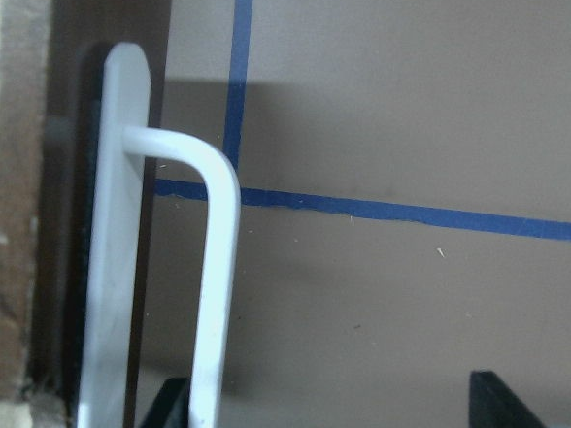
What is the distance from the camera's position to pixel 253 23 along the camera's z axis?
25.3 centimetres

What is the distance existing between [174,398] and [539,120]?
223 millimetres

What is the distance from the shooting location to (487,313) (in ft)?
0.811

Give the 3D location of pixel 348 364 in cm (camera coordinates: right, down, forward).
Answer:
(3.7, 8.8, 26.1)

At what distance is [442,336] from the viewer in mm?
252

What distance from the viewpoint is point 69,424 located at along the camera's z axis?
126mm

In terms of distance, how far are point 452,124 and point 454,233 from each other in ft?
0.196

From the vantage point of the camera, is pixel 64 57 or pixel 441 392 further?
pixel 441 392

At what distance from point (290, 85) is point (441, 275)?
136mm

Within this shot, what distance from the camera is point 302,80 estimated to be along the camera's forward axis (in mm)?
252

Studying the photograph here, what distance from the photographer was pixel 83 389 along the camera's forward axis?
0.422 ft

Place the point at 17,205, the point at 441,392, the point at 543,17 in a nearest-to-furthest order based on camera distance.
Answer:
1. the point at 17,205
2. the point at 543,17
3. the point at 441,392

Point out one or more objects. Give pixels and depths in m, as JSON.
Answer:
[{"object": "white handle", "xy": [216, 238], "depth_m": 0.132}]

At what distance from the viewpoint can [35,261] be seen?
11.3 centimetres

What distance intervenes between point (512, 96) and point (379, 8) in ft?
0.282

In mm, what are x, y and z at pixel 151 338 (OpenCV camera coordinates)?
(-82, 76, 277)

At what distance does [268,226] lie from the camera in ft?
0.857

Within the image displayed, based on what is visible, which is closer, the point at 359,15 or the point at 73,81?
the point at 73,81
